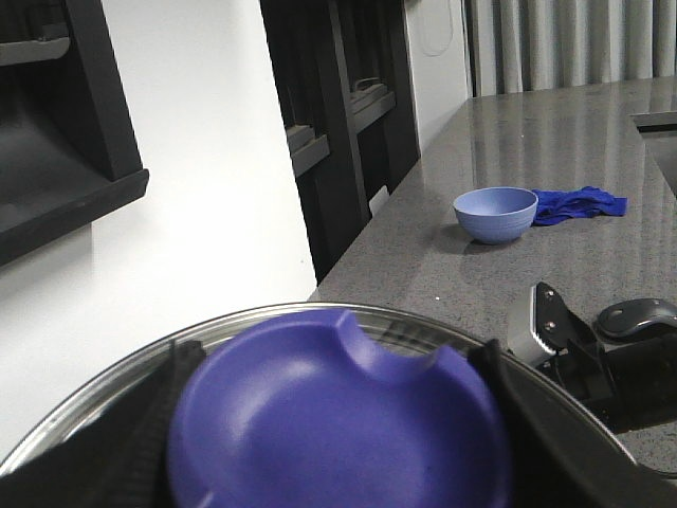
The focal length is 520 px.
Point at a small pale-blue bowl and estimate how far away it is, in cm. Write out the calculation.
Position in the image: (499, 224)
Endpoints: (457, 218), (535, 212)
Apparent size = sqrt((535 - 457)^2 + (218 - 212)^2) = 78 px
True size: about 13.1 cm
Depth = focal length * true size / apparent size = 520 * 13.1 / 78 = 87.3 cm
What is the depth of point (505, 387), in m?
0.089
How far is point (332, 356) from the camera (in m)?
0.095
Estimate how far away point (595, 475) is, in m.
0.067
